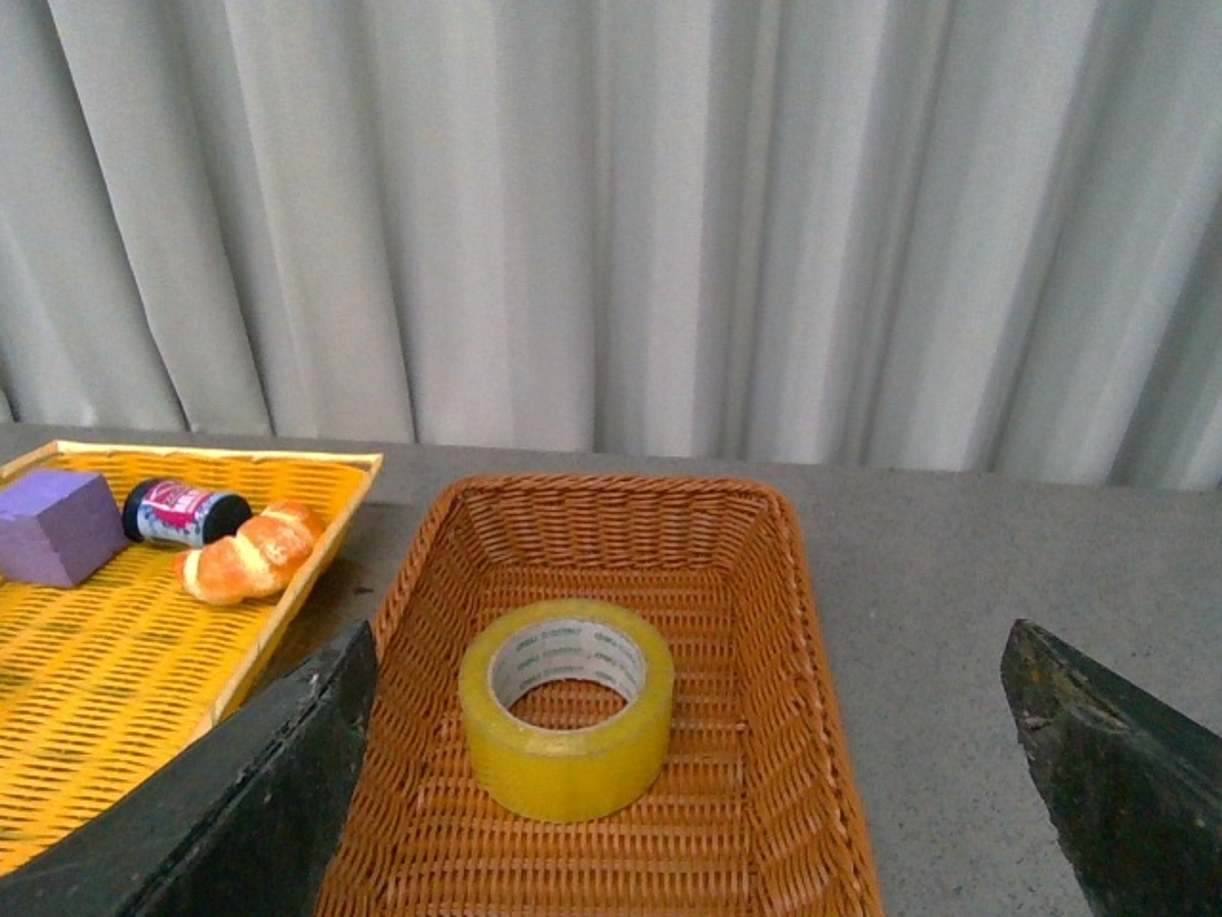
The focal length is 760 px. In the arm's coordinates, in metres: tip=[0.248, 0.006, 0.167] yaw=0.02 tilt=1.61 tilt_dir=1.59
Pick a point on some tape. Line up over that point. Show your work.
Tape: at (568, 709)
Where the gripper would land: below the picture
Error right in the picture ≈ -0.040 m
Error up in the picture ≈ 0.245 m
Picture right, in the arm's axes = (cos(yaw), sin(yaw)) = (cos(0.02), sin(0.02)) = (1.000, 0.020)
Picture up, in the arm's axes = (-sin(yaw), cos(yaw)) = (-0.020, 1.000)
Move = error right × picture right + error up × picture up = -0.040 × (1.000, 0.020) + 0.245 × (-0.020, 1.000) = (-0.045, 0.244) m
New position = tip + move = (0.248, 0.006) + (-0.045, 0.244) = (0.203, 0.250) m
Length of the move = √((-0.045)² + 0.244²) = 0.248 m
Already lined up (within 0.02 m)? 0.248 ≥ 0.02, so no
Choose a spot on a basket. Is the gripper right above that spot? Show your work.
Basket: at (772, 669)
Where the gripper would land: below the picture
Error right in the picture ≈ 0.075 m
Error up in the picture ≈ 0.245 m
Picture right, in the arm's axes = (cos(yaw), sin(yaw)) = (cos(0.02), sin(0.02)) = (1.000, 0.020)
Picture up, in the arm's axes = (-sin(yaw), cos(yaw)) = (-0.020, 1.000)
Move = error right × picture right + error up × picture up = 0.075 × (1.000, 0.020) + 0.245 × (-0.020, 1.000) = (0.070, 0.246) m
New position = tip + move = (0.248, 0.006) + (0.070, 0.246) = (0.318, 0.252) m
Length of the move = √(0.070² + 0.246²) = 0.256 m
Lined up (within 0.02 m)? 0.256 ≥ 0.02, so no
